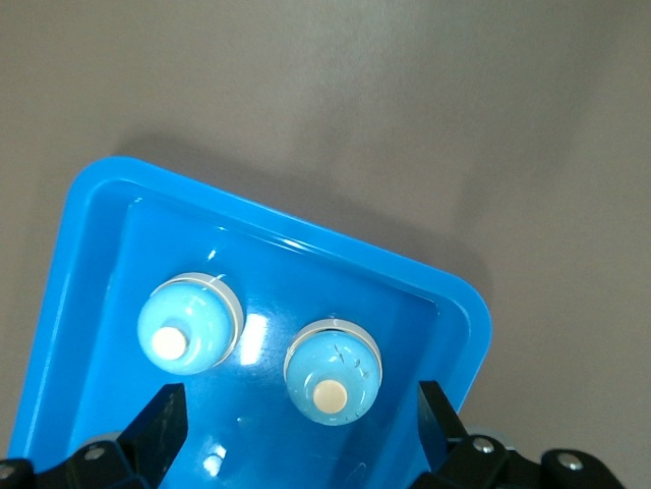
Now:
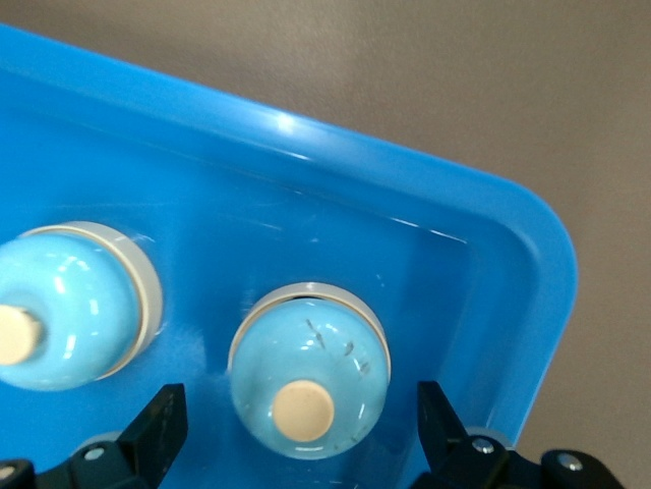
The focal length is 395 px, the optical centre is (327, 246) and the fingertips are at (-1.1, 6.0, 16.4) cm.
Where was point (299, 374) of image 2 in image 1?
[328, 376]
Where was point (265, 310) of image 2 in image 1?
[309, 336]
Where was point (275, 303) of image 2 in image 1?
[314, 332]
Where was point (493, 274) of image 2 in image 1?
[447, 322]
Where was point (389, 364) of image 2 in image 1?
[381, 372]
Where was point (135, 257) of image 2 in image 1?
[229, 295]
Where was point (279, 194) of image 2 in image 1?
[320, 268]
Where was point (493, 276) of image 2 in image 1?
[447, 324]
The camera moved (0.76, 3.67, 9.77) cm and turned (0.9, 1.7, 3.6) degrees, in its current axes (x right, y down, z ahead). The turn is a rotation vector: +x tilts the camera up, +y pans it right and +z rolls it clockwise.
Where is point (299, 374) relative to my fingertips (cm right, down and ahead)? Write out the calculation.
Same point in image 1: (328, 376)
Lens distortion: small
With the camera's turn undone = (328, 376) rotated by (-0.9, -1.7, -3.6) degrees = (325, 383)
Shift in x = 325 - 299 = 26 px
Pixels from centre = 325 - 327 = -2 px
Depth = (focal length * move right - pixels from centre * move ahead) / shift = (395 * 0.76 - (-2) * 9.77) / 26 = (300.2 - (-19.54)) / 26 = 319.74 / 26 = 12.3 cm
Right of the camera = (x - centre x) * depth / focal length = (299 - 327) * 12.3 / 395 = -0.9 cm
Down from the camera = (y - centre y) * depth / focal length = (374 - 246) * 12.3 / 395 = 4.0 cm
Offset = (right, down, depth) - fingertips = (-0.9, 4.0, 12.3) - (-1.1, 6.0, 16.4) = (0.2, -2.0, -4.1) cm
Between the fingers? no
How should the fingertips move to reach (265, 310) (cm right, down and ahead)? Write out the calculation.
Same point in image 1: (309, 336)
Lens distortion: small
With the camera's turn undone = (309, 336) rotated by (-0.9, -1.7, -3.6) degrees = (303, 344)
Shift in x = 303 - 265 = 38 px
Pixels from centre = 303 - 327 = -24 px
Depth = (focal length * move right - pixels from centre * move ahead) / shift = (395 * 0.76 - (-24) * 9.77) / 38 = (300.2 - (-234.48)) / 38 = 534.68 / 38 = 14.1 cm
Right of the camera = (x - centre x) * depth / focal length = (265 - 327) * 14.1 / 395 = -2.2 cm
Down from the camera = (y - centre y) * depth / focal length = (310 - 246) * 14.1 / 395 = 2.3 cm
Offset = (right, down, depth) - fingertips = (-2.2, 2.3, 14.1) - (-1.1, 6.0, 16.4) = (-1.1, -3.7, -2.3) cm
Between the fingers? no
